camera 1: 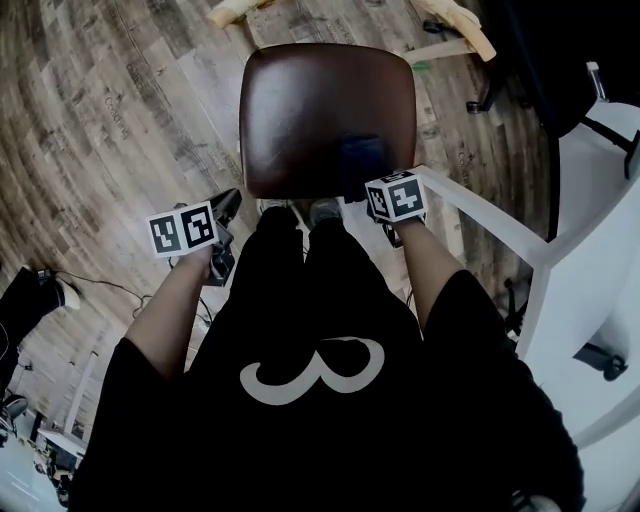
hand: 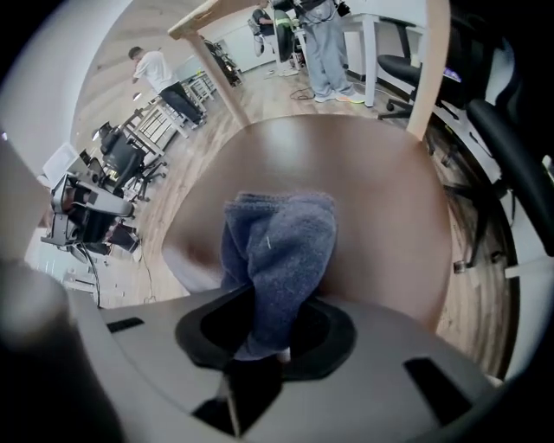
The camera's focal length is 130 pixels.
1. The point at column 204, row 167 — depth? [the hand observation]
105.9 centimeters.
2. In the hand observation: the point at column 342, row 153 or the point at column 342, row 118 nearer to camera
The point at column 342, row 153.
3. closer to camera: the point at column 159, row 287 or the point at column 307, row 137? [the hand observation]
The point at column 307, row 137.
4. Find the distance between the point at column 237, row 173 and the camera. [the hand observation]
18.9 centimeters.
